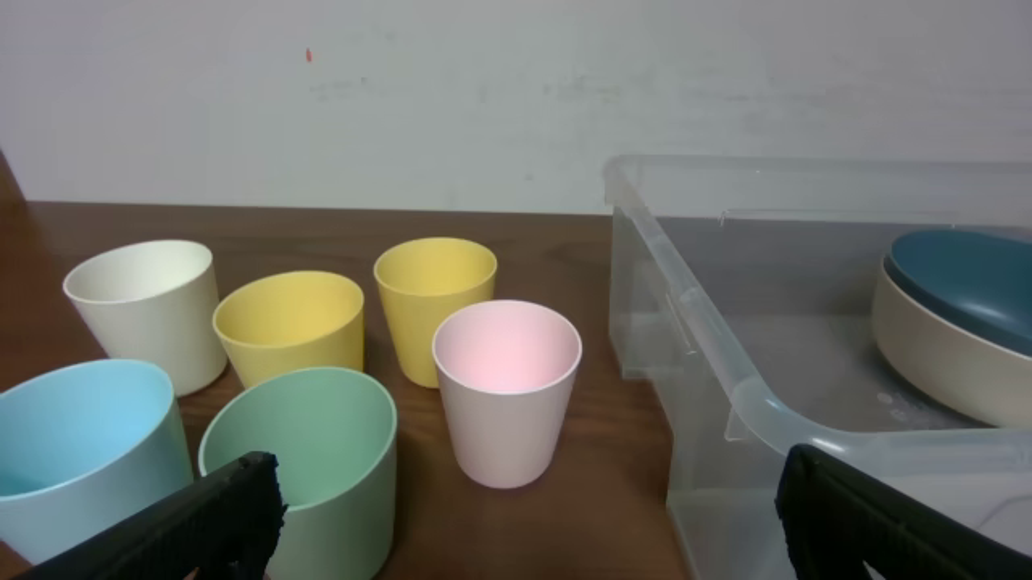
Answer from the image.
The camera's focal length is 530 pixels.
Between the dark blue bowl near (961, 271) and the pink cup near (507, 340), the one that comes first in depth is the pink cup.
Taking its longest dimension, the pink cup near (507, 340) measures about 99 millimeters.
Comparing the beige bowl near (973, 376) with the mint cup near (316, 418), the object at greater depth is the beige bowl.
